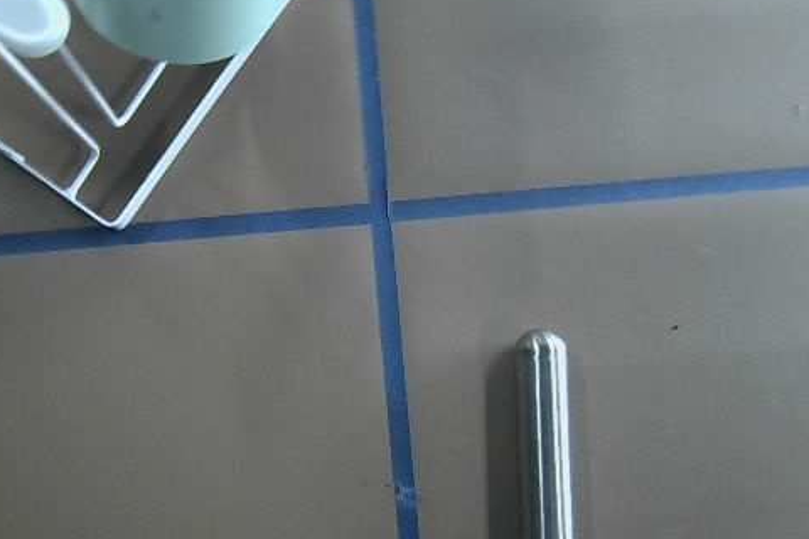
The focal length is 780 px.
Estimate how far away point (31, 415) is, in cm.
36.3
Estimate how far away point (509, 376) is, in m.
0.371
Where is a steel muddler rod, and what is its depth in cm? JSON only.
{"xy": [545, 529], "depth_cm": 35.3}
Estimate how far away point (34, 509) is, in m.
0.363
